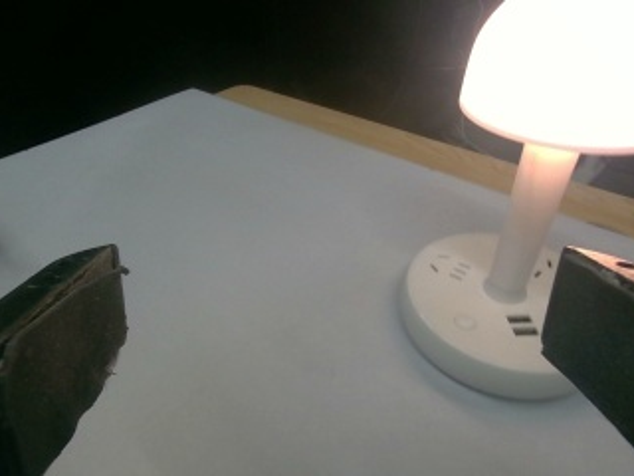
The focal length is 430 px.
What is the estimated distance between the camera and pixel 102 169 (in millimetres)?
448

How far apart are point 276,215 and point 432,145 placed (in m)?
0.223

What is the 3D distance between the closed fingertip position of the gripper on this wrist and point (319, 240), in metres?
0.237

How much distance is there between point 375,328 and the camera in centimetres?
28.0

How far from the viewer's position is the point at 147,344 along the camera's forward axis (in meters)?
0.271

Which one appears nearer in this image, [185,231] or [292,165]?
[185,231]

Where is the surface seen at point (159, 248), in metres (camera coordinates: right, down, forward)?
(-0.129, 0.009, 0.345)

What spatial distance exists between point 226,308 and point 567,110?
0.734 feet

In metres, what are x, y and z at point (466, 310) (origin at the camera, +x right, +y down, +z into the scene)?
(0.085, 0.042, 0.253)

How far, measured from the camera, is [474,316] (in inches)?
9.83

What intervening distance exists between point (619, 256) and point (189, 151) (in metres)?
0.407

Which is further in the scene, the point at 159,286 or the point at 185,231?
the point at 185,231

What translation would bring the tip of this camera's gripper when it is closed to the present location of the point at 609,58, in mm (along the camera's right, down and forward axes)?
(100, -69, 43)

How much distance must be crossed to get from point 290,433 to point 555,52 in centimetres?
20.8

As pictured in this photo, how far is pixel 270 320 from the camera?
0.286 meters

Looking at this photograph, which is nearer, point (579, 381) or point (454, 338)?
point (579, 381)

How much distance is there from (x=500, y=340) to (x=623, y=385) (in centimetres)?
17.0

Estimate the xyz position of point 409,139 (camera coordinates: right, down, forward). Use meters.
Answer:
(0.106, -0.114, 0.510)

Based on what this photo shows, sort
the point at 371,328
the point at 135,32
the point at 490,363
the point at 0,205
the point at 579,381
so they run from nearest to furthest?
the point at 579,381 → the point at 490,363 → the point at 371,328 → the point at 0,205 → the point at 135,32

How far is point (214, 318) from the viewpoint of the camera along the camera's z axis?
0.943 ft

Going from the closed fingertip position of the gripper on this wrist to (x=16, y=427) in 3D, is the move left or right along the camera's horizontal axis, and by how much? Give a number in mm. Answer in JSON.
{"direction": "left", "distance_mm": 41}

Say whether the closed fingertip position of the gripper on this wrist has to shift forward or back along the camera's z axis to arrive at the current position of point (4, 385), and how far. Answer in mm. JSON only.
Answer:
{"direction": "back", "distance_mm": 61}

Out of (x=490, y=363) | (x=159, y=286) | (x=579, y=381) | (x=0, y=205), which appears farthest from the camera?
(x=0, y=205)

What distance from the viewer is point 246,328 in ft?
0.919

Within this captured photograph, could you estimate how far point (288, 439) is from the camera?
0.732ft

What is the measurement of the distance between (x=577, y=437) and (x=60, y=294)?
0.251 meters

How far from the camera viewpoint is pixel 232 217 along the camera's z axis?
1.238ft
